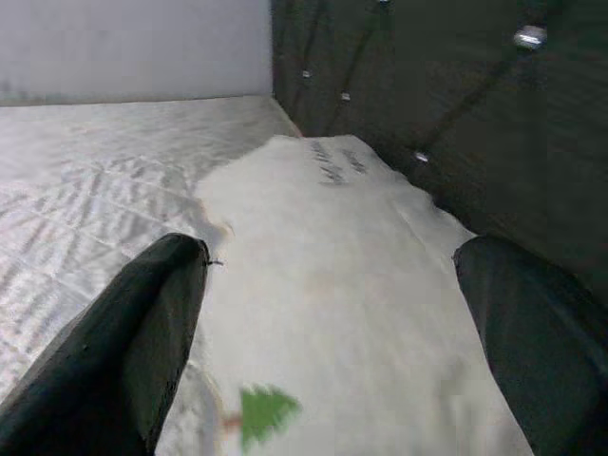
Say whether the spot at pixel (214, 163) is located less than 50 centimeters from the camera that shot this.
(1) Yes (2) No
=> (2) No
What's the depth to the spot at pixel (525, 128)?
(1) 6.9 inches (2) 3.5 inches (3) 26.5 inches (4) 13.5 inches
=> (4) 13.5 inches
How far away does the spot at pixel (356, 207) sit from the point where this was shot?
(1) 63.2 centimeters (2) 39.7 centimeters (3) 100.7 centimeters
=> (2) 39.7 centimeters
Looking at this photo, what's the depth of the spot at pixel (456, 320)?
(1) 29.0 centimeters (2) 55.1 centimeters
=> (1) 29.0 centimeters
